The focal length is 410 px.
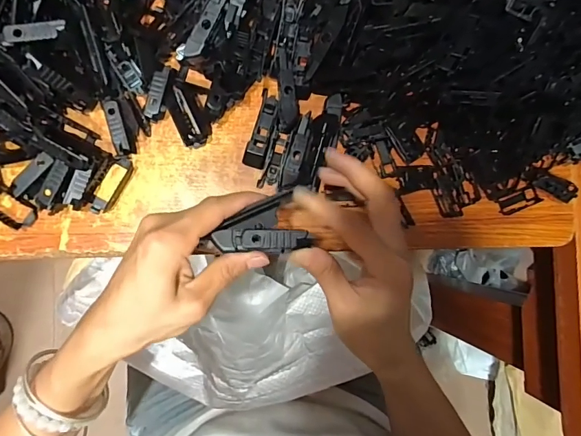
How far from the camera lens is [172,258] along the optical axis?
231mm

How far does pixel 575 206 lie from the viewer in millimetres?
384

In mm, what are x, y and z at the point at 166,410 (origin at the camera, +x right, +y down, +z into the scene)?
(-129, 200, 424)

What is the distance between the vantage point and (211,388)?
1.217 ft

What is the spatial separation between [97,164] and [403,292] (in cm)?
25.8

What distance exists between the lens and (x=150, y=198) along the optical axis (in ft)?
1.148

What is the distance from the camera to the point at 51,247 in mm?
339

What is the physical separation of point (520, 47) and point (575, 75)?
71 mm

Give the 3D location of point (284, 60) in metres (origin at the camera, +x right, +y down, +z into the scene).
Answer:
(-0.005, -0.130, 0.336)

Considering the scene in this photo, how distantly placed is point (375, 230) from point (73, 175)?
0.237m

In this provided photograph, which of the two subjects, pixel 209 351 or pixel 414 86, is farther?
pixel 209 351

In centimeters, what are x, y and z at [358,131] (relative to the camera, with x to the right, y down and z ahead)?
(5.9, -7.5, 35.5)

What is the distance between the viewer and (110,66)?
13.04 inches

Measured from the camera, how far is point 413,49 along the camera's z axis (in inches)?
13.19

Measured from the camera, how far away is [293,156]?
0.347m

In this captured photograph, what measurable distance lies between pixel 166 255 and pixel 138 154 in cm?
15.5

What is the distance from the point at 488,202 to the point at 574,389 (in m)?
0.200

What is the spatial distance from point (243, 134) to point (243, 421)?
0.832 feet

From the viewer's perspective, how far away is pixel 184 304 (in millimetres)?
239

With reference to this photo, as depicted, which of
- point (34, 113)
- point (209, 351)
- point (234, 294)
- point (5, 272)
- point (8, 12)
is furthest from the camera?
point (5, 272)

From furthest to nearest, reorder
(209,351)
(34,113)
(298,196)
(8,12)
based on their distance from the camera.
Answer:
1. (209,351)
2. (34,113)
3. (8,12)
4. (298,196)

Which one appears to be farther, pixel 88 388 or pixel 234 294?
pixel 234 294
